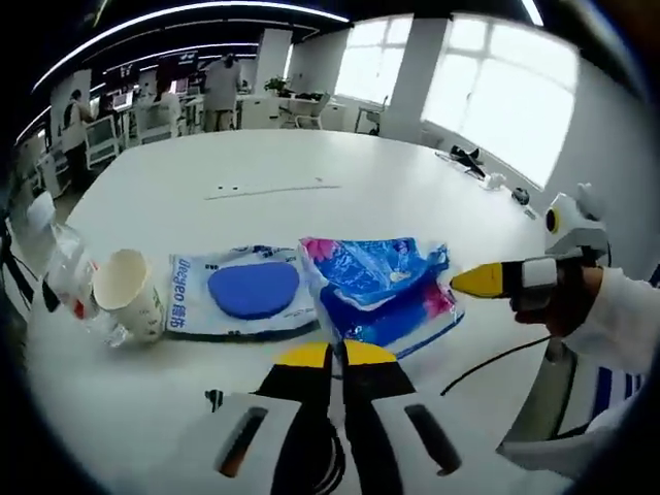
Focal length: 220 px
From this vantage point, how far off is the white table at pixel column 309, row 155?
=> Around 0.63 m.
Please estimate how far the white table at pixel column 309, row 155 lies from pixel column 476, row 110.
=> 2.29 m or so.
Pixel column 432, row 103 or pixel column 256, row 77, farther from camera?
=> It's pixel column 256, row 77.
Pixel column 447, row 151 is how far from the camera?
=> Its depth is about 2.17 m.
